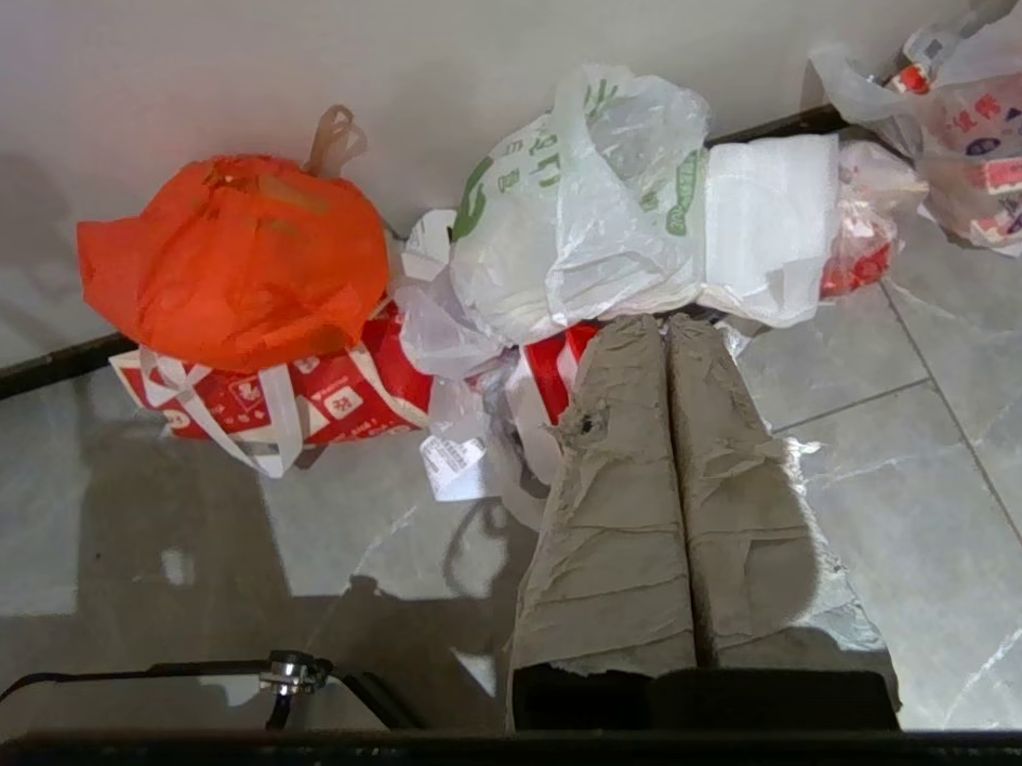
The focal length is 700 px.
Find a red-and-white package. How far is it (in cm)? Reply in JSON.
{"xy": [264, 404], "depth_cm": 65.3}
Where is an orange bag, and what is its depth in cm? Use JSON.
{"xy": [235, 259], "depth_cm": 57.6}
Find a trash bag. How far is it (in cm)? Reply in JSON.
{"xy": [576, 219], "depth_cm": 60.6}
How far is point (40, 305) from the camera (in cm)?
76.8
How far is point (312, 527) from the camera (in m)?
0.79
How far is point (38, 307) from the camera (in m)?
0.77
